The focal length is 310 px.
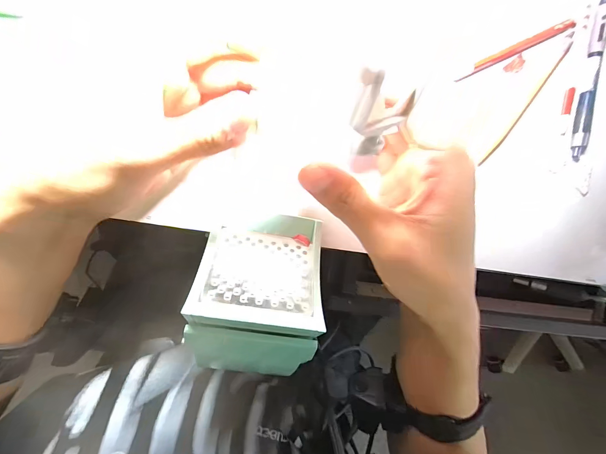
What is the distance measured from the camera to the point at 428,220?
0.514ft

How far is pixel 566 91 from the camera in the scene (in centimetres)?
26.3

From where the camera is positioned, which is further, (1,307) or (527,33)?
(527,33)

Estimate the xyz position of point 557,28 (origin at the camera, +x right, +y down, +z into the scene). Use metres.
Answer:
(0.213, -0.166, 0.258)

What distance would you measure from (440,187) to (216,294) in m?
0.132

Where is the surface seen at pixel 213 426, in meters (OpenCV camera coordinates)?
(-0.083, 0.185, 0.285)

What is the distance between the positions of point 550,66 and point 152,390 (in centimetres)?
44.1

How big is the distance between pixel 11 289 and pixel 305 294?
0.566 feet

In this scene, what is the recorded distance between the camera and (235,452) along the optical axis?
0.902 ft

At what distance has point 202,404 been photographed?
0.290 meters

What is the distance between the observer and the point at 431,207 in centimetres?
15.6

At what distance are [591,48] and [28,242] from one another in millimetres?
436

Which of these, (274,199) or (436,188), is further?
(274,199)

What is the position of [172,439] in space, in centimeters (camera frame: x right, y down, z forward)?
(-11.1, 18.0, 26.1)

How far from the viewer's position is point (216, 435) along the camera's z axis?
28.0cm

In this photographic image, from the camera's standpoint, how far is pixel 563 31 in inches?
10.22

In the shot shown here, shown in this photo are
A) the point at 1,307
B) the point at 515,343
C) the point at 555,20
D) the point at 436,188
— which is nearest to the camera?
the point at 436,188

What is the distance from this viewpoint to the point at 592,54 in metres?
0.262

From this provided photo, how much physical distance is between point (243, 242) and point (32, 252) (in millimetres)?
118

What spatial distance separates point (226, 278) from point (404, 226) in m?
0.105

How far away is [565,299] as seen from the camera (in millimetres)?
453

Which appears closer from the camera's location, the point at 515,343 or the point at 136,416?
the point at 136,416

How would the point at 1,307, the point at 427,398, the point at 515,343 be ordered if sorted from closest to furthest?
the point at 1,307, the point at 427,398, the point at 515,343
